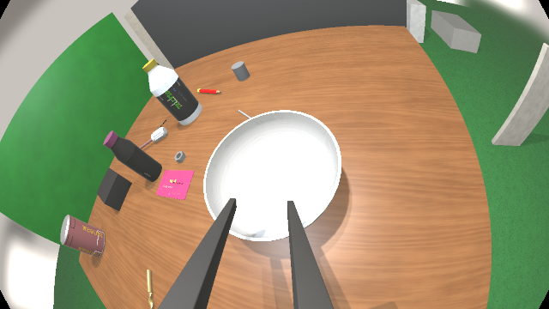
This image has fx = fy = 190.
> For pixel (371, 16) and the nut at (180, 157), whose distance to the camera is larger? Use a full sentence.
Of pixel (371, 16) and the nut at (180, 157), the one with the larger depth is pixel (371, 16).
> i need the depth for pixel (159, 255)
Tell me briefly.
Pixel (159, 255) sits 236 mm from the camera.
> The bowl at (273, 173) and the pencil at (208, 91): how much farther off is the second one? Use a full sentence.
How much farther the pencil at (208, 91) is than the bowl at (273, 173) from the camera: 175 mm.
> distance from camera to the card at (175, 184)? Use a full sentence.
The card at (175, 184) lies at roughly 304 mm from the camera.
> Depth of the cylinder at (240, 70) from the viewer? Use a full sentence.
The z-distance from the camera to the cylinder at (240, 70) is 389 mm.
> I'd like to know which is nearer the camera: pixel (290, 284) or the bottle at (133, 157). Use a full sentence.
Looking at pixel (290, 284) and the bottle at (133, 157), what sits nearer the lens is pixel (290, 284).
> In this picture, how far from the camera is pixel (371, 285)? Tell me briefly.
Looking through the camera, pixel (371, 285) is about 143 mm away.
> Compare pixel (450, 32) with pixel (306, 62): which one is closer to the camera? Use a full sentence.
Between pixel (450, 32) and pixel (306, 62), the one closer to the camera is pixel (306, 62).
